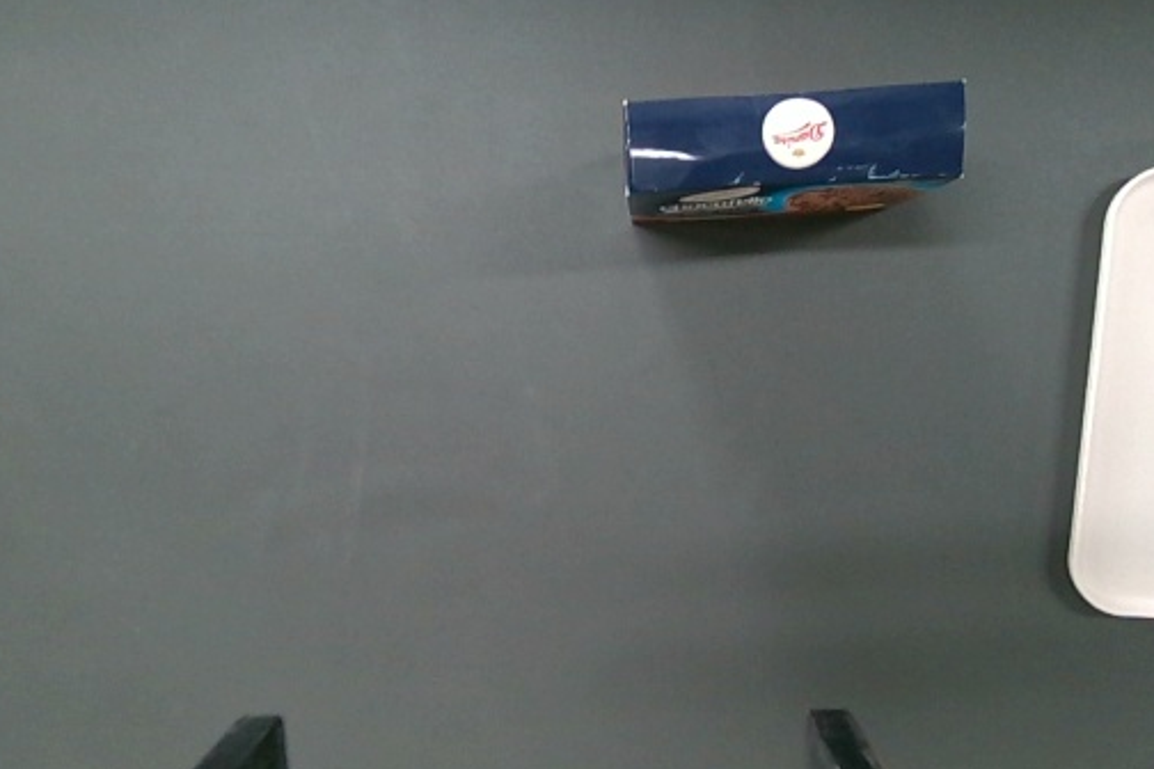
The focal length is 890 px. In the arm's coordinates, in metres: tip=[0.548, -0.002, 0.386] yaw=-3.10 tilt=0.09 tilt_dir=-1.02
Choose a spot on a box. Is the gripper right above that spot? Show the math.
Box: pixel (800, 154)
Where the gripper would land: (606, 462)
Gap right in the image ≈ 0.092 m
Gap up in the image ≈ 0.152 m
Image right, in the arm's axes = (cos(yaw), sin(yaw)) = (cos(-3.10), sin(-3.10)) = (-0.999, -0.042)
Image up, in the arm's axes = (-sin(yaw), cos(yaw)) = (0.042, -0.999)
Move = gap right · image right + gap up · image up = 0.092 · (-0.999, -0.042) + 0.152 · (0.042, -0.999) = (-0.086, -0.156) m
Goal = tip + move = (0.548, -0.002) + (-0.086, -0.156) = (0.462, -0.158) m
Length of the move = √((-0.086)² + (-0.156)²) = 0.178 m
Lined up (within 0.02 m)? 0.178 ≥ 0.02, so no
